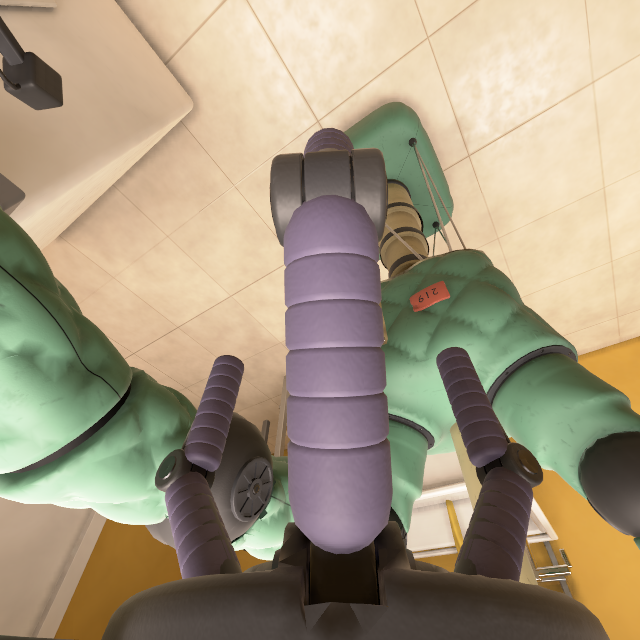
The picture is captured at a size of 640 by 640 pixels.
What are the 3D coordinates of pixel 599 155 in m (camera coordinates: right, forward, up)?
(1.146, 1.366, 0.675)

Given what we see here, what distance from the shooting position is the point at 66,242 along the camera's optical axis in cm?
168.3

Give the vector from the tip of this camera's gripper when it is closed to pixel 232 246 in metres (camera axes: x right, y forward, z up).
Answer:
(-0.448, 1.548, 0.367)

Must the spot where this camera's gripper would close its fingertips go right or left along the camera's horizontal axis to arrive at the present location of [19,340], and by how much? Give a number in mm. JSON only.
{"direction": "left", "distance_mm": 131}

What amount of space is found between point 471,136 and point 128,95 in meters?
1.210

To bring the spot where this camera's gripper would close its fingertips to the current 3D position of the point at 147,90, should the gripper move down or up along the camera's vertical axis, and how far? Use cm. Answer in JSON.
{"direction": "up", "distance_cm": 69.5}

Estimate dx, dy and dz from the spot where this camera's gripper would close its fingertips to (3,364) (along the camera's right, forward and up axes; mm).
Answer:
(-135, 3, -22)

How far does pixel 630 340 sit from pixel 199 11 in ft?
9.036

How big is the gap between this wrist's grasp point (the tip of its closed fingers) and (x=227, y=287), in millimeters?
1807

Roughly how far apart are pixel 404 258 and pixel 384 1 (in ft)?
2.891

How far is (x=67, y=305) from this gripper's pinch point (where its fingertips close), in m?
0.137

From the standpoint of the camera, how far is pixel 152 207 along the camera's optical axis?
155.1 cm

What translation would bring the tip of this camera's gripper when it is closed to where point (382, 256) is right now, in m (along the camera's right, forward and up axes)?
(0.185, 0.890, 0.191)

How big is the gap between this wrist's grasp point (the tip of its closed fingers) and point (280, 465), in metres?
0.219

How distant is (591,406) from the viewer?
1.363 feet

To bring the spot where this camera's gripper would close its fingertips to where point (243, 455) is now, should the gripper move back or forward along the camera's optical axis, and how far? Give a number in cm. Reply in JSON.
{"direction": "forward", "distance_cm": 10.3}

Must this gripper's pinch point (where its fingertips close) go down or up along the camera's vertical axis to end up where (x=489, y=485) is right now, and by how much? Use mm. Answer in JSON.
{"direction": "down", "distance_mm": 55}

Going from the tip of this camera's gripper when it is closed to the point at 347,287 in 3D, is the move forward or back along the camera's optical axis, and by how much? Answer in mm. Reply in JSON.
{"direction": "back", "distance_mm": 91}

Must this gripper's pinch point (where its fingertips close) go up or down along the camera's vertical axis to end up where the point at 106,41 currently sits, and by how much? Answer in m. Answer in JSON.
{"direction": "up", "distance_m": 0.781}

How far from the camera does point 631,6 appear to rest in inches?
42.10
